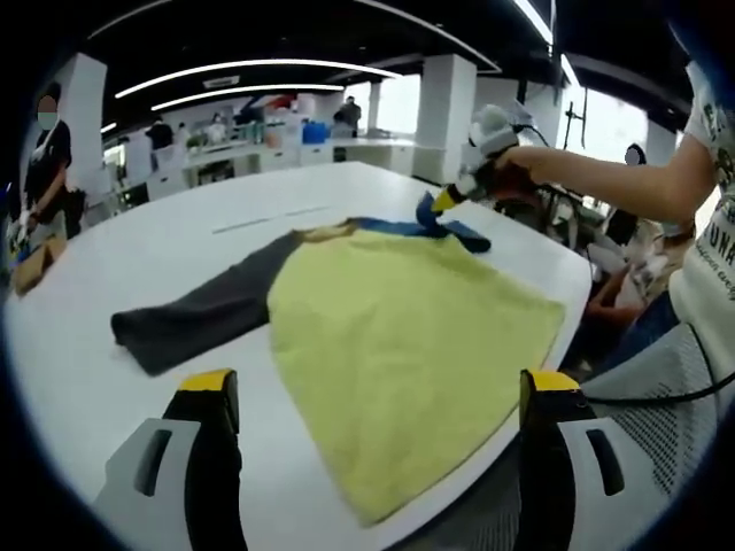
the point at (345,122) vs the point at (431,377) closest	The point at (431,377)
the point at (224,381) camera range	8.3 cm
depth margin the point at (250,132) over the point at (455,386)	408.5 cm
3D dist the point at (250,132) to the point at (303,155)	356.5 cm
